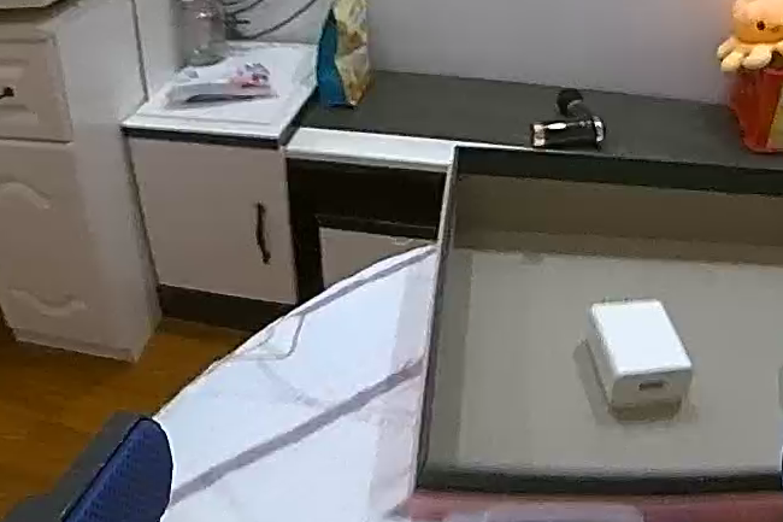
Do you know how wide the white charger is?
approximately 4.5cm

Let me know the depth of the white charger.
approximately 33.5cm

